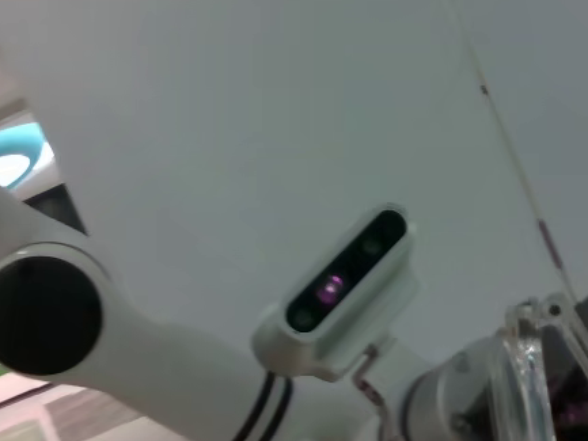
Operator: How far is the point at (143, 86) from me, looking through this camera? I need it in cm. Number only.
Robot: 73.3
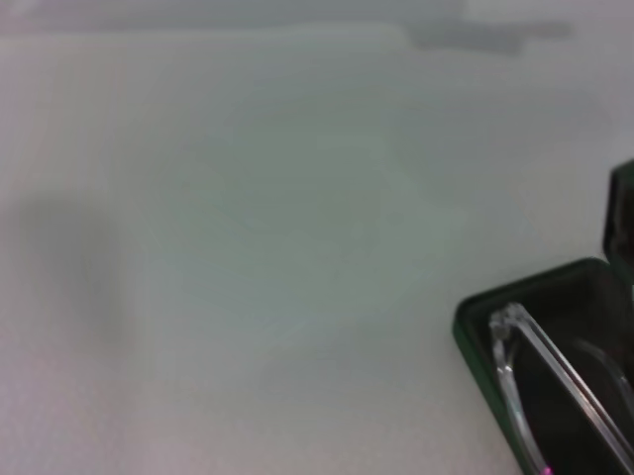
Operator: How far is the point at (124, 234) from me, looking through this camera? I need it in cm. Number only.
Robot: 27.4
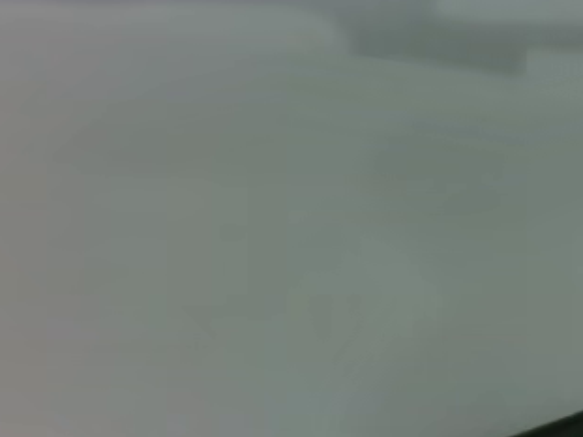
Operator: How far is the point at (8, 30) from me, looking through this camera? I need it in cm. Number only.
Robot: 38.6
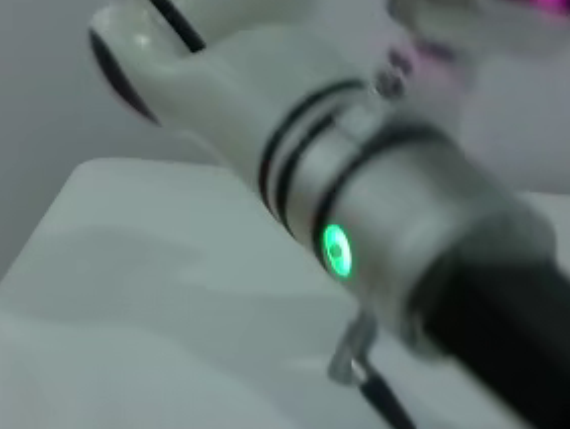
Operator: How far is the point at (116, 227) from me, looking through this camera? I need it in cm. Number only.
Robot: 68.2
